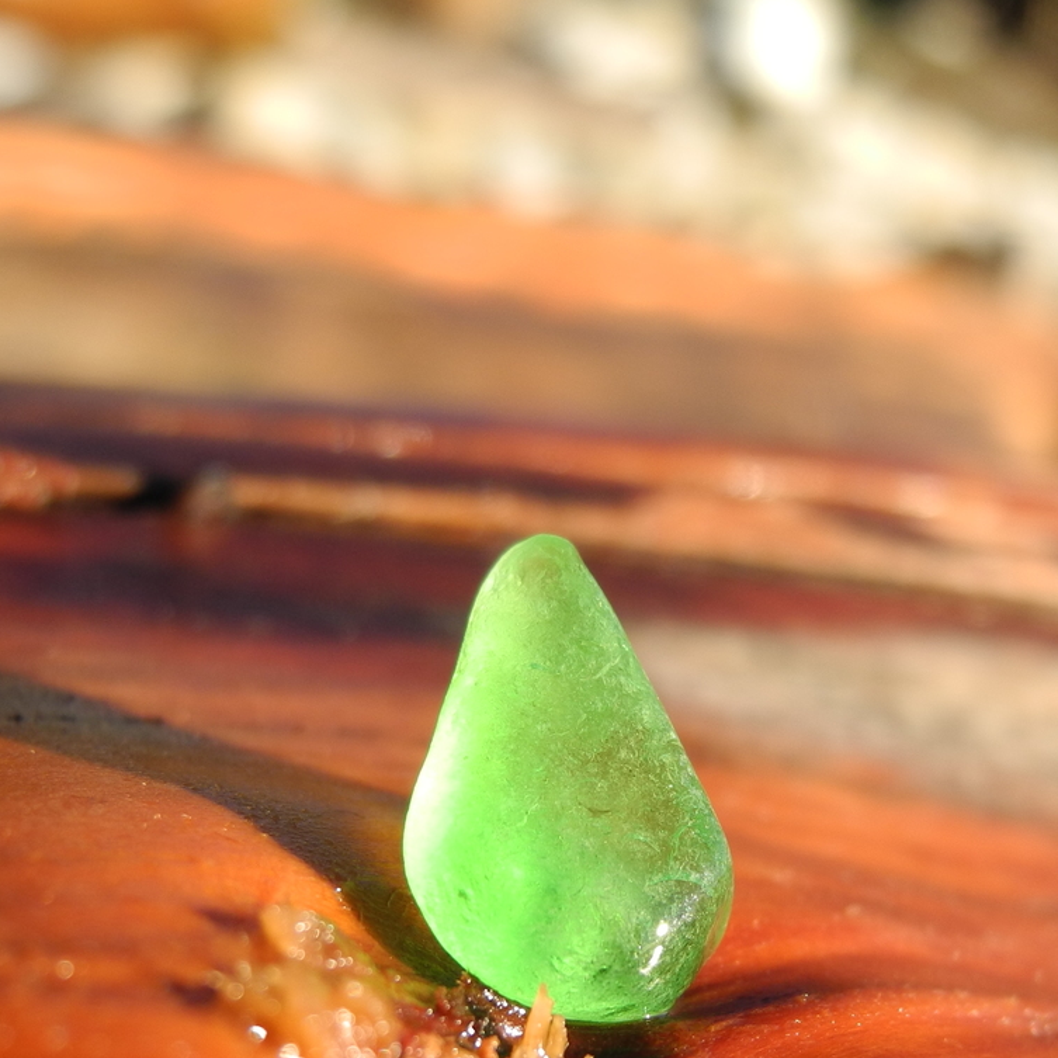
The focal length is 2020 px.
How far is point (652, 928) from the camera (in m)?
0.073
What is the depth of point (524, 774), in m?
0.073
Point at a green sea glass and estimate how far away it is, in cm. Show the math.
Pixel: (564, 807)
Edge pixels: (514, 545), (604, 1017)
Size in pixels = sqrt((604 - 514)^2 + (1017 - 545)^2) = 481 px
True size: about 1.8 cm
Distance = focal length * true size / size in pixels = 2020 * 1.8 / 481 = 7.6 cm
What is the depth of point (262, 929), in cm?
6.8
